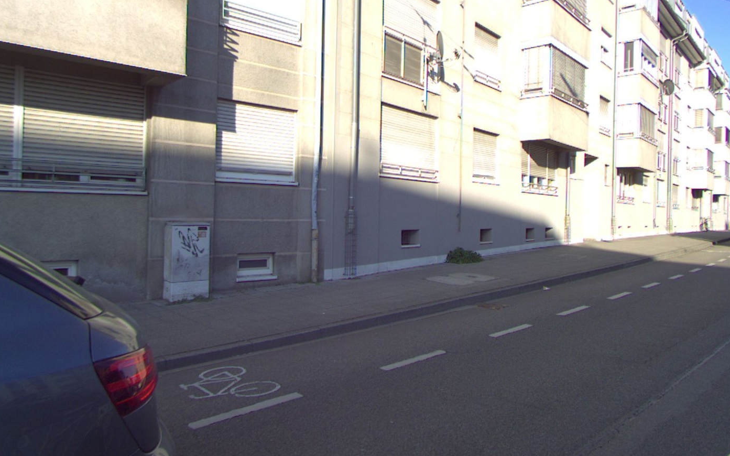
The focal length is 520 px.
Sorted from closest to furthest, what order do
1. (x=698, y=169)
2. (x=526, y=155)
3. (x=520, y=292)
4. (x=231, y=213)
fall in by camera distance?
(x=231, y=213) < (x=520, y=292) < (x=526, y=155) < (x=698, y=169)

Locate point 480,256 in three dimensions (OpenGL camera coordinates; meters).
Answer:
(2.81, -0.66, -13.19)

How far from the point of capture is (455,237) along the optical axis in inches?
521

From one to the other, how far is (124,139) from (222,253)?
228 cm

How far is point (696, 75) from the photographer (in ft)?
127

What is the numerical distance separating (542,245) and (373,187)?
28.8 ft

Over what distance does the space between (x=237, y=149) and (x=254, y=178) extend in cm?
55

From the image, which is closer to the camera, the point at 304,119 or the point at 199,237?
the point at 199,237

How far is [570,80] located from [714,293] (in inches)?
352

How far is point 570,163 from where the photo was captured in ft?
63.2

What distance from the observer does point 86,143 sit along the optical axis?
6.87m

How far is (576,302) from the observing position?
28.8 feet

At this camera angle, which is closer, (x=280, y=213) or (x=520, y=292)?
(x=280, y=213)

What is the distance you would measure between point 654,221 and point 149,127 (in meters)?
28.8

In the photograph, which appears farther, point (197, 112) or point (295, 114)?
point (295, 114)

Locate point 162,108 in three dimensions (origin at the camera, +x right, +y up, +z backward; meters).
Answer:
(-3.02, 1.72, -7.45)

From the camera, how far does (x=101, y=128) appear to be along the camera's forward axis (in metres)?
7.00

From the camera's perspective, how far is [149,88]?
7.37 meters

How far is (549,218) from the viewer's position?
18052mm

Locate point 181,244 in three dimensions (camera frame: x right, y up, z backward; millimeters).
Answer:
(-2693, -234, -7391)

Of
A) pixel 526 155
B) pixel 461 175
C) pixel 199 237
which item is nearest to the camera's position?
pixel 199 237

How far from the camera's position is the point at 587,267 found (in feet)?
41.1

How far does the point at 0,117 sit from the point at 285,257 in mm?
4753
